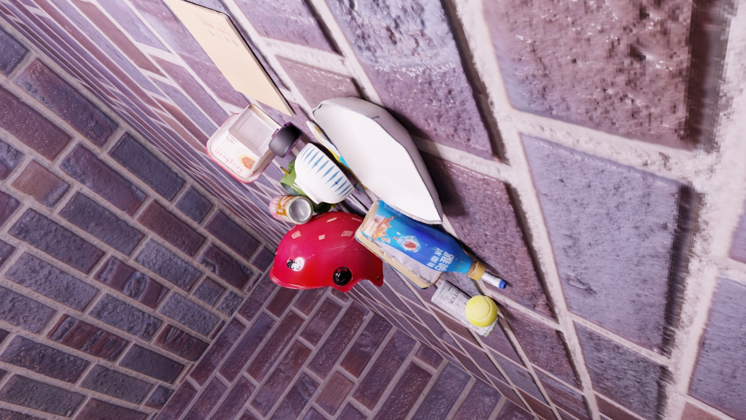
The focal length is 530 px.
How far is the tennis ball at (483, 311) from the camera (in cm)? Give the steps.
Edge pixels: (465, 311), (497, 311)
Actual span ≈ 6.7 cm
Span in the image = 497 - 465 = 32 px
Depth = focal length × actual span / span in the image = 530 × 6.7 / 32 = 111.0 cm
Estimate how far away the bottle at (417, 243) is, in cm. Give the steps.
Edge pixels: (365, 217), (473, 271)
Actual span ≈ 20.3 cm
Span in the image = √((473 - 365)² + (271 - 217)²) = 121 px
Depth = focal length × actual span / span in the image = 530 × 20.3 / 121 = 88.9 cm
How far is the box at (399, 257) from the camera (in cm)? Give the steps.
Edge pixels: (366, 213), (430, 286)
Actual span ≈ 17.3 cm
Span in the image = √((430 - 366)² + (286 - 213)²) = 97 px
Depth = focal length × actual span / span in the image = 530 × 17.3 / 97 = 94.5 cm
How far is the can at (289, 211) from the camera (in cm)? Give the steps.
Edge pixels: (268, 208), (314, 212)
Actual span ≈ 9.6 cm
Span in the image = √((314 - 268)² + (212 - 208)²) = 46 px
Depth = focal length × actual span / span in the image = 530 × 9.6 / 46 = 110.6 cm
